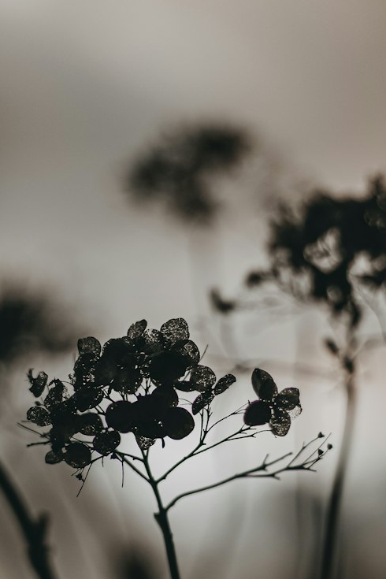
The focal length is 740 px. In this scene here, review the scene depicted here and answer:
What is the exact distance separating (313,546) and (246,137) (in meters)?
0.51

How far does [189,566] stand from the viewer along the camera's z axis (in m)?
0.88

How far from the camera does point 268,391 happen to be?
1.31ft

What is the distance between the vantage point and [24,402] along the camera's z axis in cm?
76

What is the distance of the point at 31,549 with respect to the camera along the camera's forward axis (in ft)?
1.46

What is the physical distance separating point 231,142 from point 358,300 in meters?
0.43

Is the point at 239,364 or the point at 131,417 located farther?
the point at 239,364

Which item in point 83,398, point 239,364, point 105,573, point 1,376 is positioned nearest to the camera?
point 83,398

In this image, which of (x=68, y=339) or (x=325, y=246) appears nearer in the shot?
(x=325, y=246)

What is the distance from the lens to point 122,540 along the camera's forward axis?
0.94 meters

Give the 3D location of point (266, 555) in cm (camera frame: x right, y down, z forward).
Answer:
(11, 37, 101)

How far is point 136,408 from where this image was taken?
0.37 meters

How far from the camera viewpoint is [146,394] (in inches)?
14.9

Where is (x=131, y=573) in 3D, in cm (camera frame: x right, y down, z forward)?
(-8, 37, 92)

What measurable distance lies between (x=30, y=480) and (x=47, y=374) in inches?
21.4

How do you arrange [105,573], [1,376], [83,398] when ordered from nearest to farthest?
[83,398] < [1,376] < [105,573]

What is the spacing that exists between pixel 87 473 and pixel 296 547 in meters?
0.59

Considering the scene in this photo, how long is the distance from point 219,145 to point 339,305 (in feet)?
1.43

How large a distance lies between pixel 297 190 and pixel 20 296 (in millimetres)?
359

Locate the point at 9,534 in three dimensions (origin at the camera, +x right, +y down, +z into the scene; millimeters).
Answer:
(-251, 334, 967)

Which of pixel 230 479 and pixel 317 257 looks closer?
pixel 230 479

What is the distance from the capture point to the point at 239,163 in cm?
95

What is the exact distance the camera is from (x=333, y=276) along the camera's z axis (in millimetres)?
599
